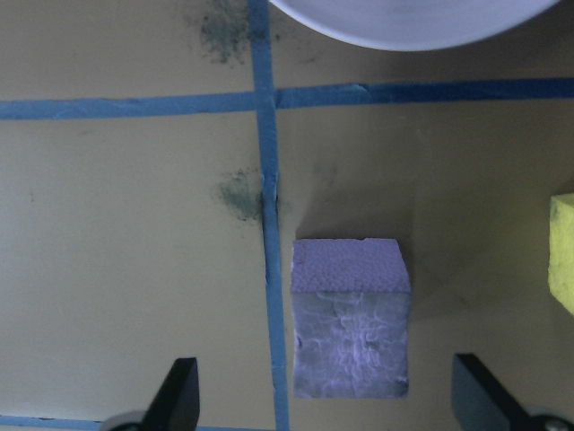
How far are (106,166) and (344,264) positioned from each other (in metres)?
0.146

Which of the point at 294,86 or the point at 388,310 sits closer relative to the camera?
the point at 388,310

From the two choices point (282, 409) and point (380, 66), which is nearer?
point (380, 66)

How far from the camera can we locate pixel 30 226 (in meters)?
0.257

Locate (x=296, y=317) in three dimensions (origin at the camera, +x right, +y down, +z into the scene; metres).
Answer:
(0.002, 0.049, 0.195)

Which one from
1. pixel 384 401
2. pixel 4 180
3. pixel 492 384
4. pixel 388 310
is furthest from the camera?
pixel 384 401

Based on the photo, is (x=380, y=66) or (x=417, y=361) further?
(x=417, y=361)

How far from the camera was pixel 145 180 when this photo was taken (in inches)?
9.42

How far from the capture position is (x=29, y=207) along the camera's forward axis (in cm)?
25.3

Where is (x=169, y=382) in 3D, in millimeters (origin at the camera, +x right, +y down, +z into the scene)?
(-37, 51, 125)

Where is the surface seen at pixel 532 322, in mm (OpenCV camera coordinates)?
(146, 67, 251)

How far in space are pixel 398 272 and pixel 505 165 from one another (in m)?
0.082

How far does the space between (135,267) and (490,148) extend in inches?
8.55

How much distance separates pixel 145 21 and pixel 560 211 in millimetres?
235

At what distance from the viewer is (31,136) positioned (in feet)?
0.774

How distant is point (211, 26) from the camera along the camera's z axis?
0.207 meters

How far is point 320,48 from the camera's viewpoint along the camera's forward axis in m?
0.206

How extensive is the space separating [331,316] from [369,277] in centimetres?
2.6

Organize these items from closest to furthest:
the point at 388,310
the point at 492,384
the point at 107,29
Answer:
the point at 492,384 < the point at 388,310 < the point at 107,29

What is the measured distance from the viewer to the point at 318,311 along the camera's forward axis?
0.634 feet

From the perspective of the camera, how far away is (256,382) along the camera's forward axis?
286mm

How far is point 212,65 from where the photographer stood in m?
0.213

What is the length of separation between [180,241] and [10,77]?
0.422 ft
